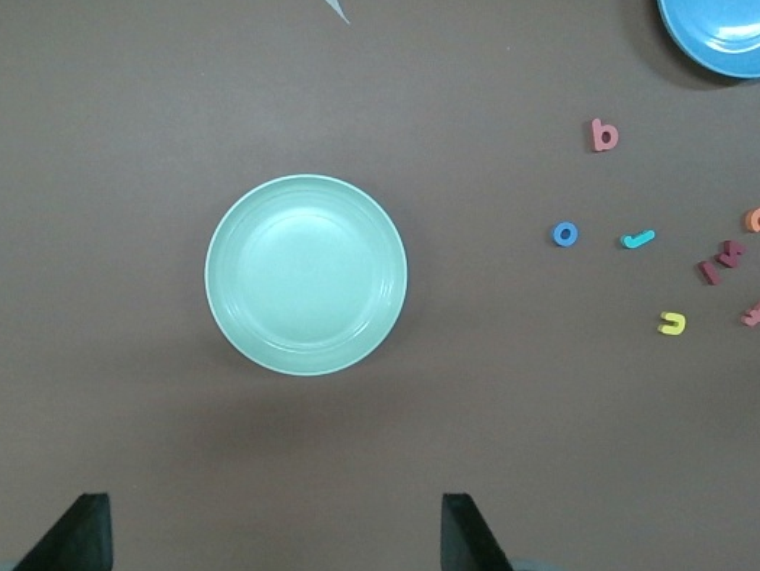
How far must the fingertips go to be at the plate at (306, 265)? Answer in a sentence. From the fingertips, the distance to the plate at (306, 265) comes to 413 millimetres.
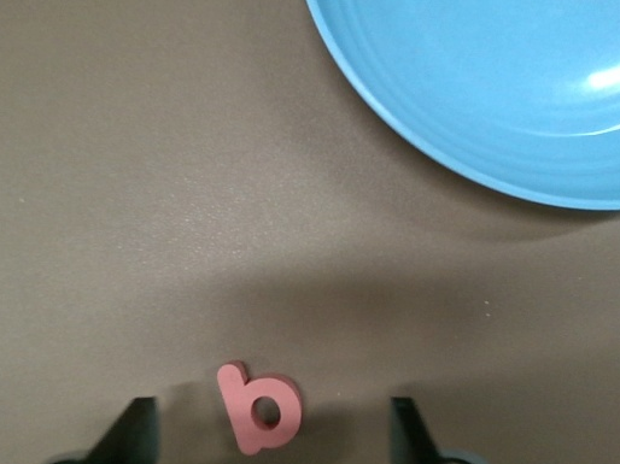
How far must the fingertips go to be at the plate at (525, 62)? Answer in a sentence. From the fingertips, the distance to the plate at (525, 62) comes to 156 millimetres.
